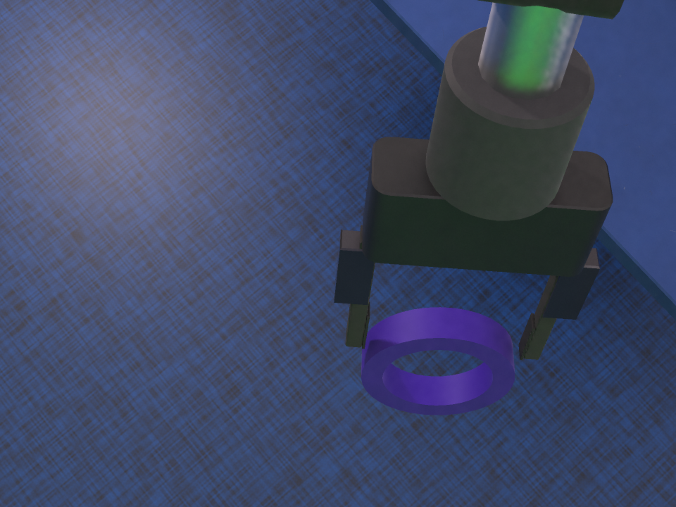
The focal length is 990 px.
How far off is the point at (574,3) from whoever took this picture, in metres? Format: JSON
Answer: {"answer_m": 0.41}
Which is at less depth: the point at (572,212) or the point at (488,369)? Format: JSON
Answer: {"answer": "point at (572,212)"}
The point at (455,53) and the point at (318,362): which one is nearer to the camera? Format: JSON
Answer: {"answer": "point at (455,53)"}
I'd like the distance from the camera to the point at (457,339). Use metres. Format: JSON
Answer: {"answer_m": 0.64}
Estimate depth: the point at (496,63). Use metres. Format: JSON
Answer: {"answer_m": 0.45}
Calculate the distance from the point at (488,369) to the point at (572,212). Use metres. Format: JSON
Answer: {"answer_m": 0.21}
